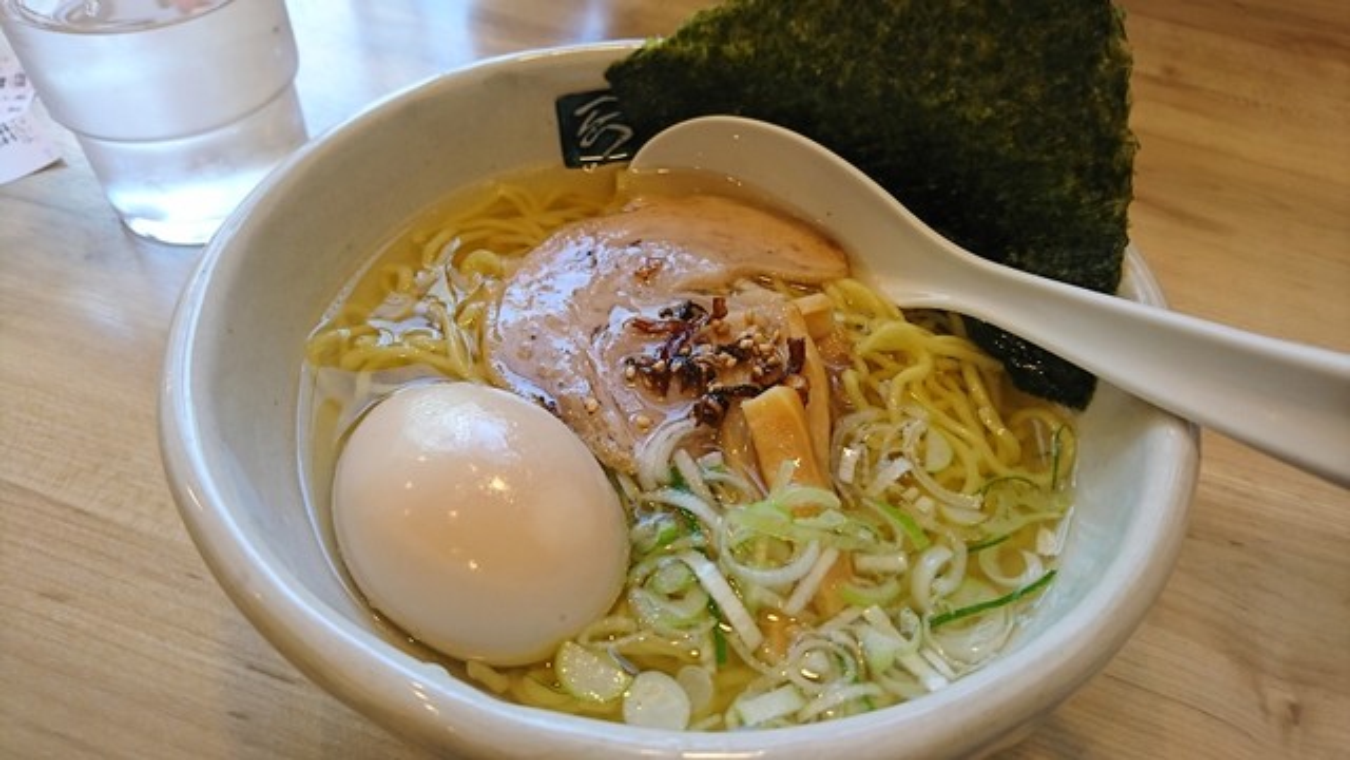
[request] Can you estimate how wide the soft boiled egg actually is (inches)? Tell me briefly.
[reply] 1.7 inches
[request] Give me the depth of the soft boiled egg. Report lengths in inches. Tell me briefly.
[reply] Roughly 11.2 inches.
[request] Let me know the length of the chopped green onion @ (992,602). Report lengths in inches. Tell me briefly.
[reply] I'd guess 0.9 inches.
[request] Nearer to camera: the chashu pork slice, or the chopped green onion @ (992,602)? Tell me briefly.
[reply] The chopped green onion, it seems.
